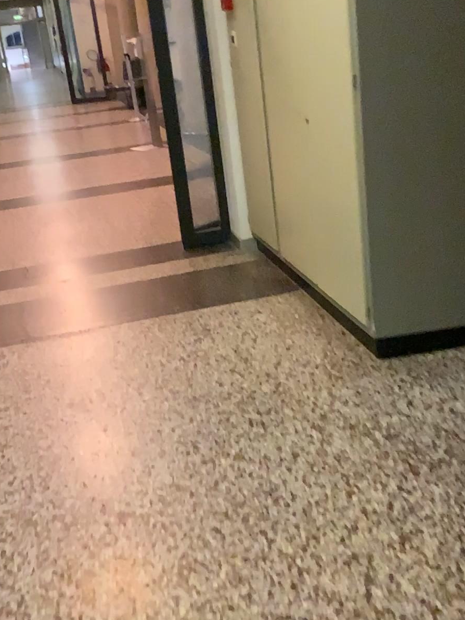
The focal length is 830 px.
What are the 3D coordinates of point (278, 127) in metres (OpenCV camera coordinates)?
(0.23, -0.93, 4.18)

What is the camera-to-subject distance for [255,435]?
3.01 m

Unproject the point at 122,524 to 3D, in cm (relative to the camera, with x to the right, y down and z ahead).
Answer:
(-34, 67, 257)

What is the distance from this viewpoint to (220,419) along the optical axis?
10.4 ft

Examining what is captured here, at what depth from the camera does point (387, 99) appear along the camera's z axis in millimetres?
3120

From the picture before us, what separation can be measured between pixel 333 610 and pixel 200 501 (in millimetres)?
673

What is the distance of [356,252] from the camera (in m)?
3.37

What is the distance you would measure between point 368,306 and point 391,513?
3.72 ft

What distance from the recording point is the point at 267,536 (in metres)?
2.41

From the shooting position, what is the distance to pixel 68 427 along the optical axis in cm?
326

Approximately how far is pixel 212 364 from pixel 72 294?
1.43 metres

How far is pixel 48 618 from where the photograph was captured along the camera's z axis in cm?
220

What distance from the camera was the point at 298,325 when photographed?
13.2 ft

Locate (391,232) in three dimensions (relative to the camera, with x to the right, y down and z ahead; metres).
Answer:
(0.64, -0.31, 3.29)

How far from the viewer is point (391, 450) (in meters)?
2.79
